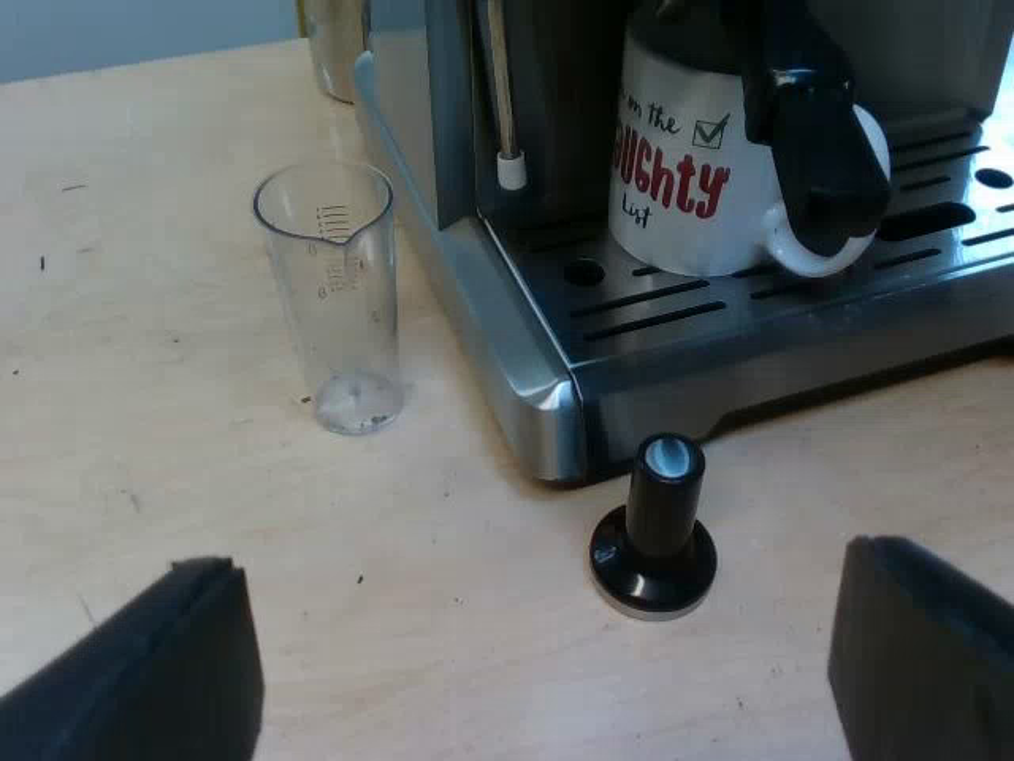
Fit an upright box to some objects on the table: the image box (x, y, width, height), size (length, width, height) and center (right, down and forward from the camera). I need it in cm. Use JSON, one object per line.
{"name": "black coffee tamper", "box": [589, 434, 129, 186], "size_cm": [4.8, 3.9, 6.7], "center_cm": [5.5, 5.5, 35.4]}

